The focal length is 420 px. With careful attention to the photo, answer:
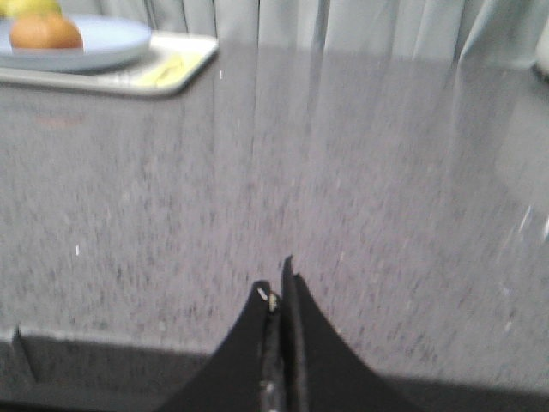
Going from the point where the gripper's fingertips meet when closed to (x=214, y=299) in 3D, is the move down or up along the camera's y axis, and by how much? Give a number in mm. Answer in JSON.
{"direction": "down", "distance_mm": 19}

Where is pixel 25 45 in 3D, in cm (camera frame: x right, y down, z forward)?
(-26.4, -16.1, 45.6)

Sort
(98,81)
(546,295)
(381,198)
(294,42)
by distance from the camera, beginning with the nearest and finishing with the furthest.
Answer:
(546,295) < (381,198) < (98,81) < (294,42)

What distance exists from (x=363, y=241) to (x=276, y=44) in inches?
21.61

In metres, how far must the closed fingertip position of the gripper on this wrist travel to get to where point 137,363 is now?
0.105

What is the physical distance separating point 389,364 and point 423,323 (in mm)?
33

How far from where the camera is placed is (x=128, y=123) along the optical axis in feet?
1.278

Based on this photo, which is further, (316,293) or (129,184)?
(129,184)

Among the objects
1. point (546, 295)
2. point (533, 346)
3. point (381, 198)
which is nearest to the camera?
point (533, 346)

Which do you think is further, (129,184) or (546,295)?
(129,184)

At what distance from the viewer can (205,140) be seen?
370mm

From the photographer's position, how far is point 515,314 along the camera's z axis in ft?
0.707

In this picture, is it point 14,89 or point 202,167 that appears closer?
point 202,167

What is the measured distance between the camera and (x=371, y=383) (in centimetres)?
6.8

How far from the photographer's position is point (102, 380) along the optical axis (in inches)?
7.69

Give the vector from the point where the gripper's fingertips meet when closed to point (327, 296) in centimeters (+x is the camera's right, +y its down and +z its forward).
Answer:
(2.5, 2.0, 10.0)

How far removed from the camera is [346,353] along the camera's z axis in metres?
0.077

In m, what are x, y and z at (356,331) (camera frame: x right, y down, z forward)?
(0.040, 0.064, 0.199)

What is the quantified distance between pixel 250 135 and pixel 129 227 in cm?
16.5

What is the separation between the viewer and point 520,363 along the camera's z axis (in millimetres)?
189

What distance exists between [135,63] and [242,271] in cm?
41.8

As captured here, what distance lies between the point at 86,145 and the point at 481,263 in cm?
30.1

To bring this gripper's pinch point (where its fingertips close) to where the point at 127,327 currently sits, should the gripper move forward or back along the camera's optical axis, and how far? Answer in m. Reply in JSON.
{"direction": "forward", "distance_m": 0.075}

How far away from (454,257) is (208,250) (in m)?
0.145

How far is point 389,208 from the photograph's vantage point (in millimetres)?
294

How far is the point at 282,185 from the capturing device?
31.2 cm

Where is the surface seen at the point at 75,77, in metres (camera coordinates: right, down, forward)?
(-0.218, -0.132, 0.474)
